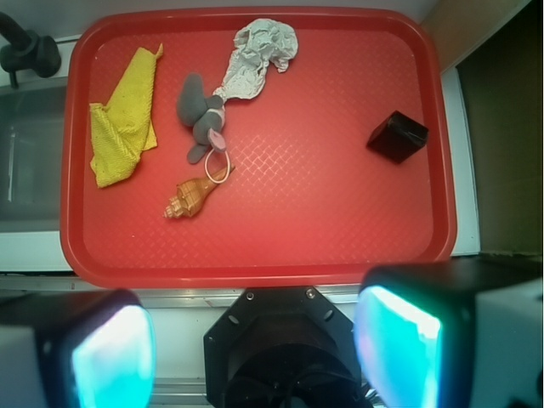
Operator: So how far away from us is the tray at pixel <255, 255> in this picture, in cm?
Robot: 30.0 cm
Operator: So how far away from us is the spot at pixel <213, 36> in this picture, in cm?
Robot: 32.2 cm
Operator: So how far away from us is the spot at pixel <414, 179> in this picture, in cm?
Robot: 30.9 cm
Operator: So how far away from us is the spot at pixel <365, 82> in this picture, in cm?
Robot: 31.6 cm
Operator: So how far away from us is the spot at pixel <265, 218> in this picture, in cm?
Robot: 30.4 cm
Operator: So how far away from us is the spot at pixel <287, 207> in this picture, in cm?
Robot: 30.6 cm
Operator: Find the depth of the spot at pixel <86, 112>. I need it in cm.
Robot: 31.3 cm
